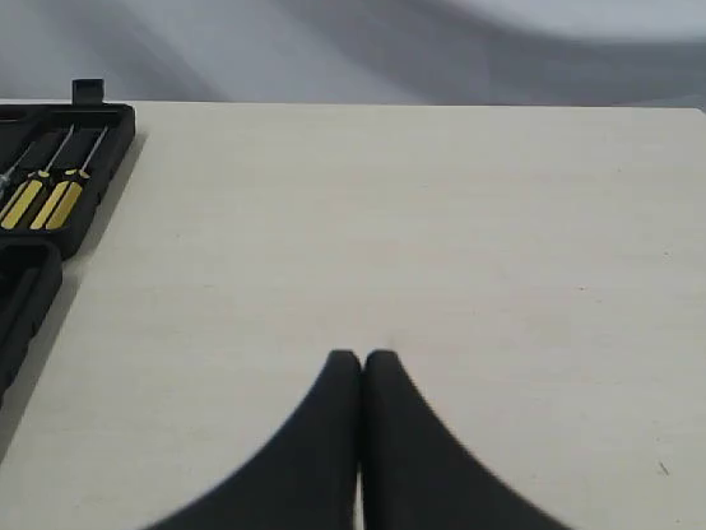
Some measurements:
| estimated depth of the point at column 546, row 308 | 39.4 cm. |
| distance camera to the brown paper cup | Not in this picture. |
| the point at column 268, row 414 distance from lens | 32.3 cm. |
